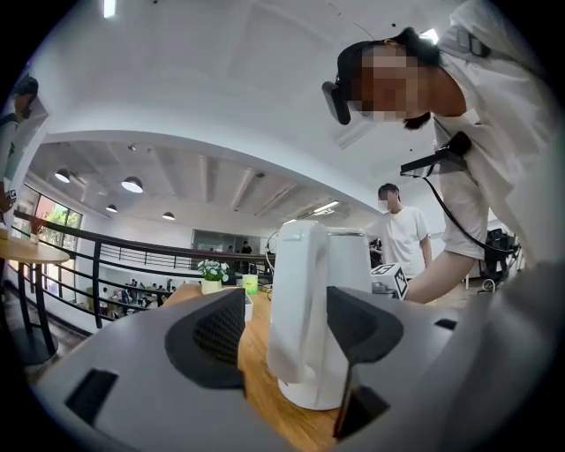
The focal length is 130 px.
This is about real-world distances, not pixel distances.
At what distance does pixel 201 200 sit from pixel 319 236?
717.3cm

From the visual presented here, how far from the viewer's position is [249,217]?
7070 mm

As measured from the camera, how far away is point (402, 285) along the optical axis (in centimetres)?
21.1

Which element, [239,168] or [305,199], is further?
[305,199]

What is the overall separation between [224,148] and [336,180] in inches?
76.91

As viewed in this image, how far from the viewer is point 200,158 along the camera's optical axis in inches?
128.64

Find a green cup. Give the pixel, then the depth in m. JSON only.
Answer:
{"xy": [251, 283], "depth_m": 0.716}

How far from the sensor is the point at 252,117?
5.418 feet

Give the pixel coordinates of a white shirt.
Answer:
(408,239)

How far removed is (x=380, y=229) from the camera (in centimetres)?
115.4

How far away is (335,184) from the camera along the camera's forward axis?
2.27 meters

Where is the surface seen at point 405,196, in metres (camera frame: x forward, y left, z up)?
(3.434, -4.011, 0.952)

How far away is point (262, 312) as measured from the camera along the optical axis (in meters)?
0.48

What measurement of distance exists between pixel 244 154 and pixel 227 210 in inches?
222.70

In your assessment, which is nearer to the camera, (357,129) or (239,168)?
(357,129)

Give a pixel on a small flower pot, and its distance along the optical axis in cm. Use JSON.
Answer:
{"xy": [212, 275], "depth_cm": 61.3}

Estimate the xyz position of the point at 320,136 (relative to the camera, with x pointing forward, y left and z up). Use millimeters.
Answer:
(2353, -731, 1801)

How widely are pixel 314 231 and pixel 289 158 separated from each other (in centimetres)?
197.6

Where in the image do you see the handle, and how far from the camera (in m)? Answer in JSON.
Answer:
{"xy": [297, 300], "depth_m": 0.088}

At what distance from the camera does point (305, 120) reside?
7.285 ft

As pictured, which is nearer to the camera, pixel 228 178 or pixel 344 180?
pixel 344 180
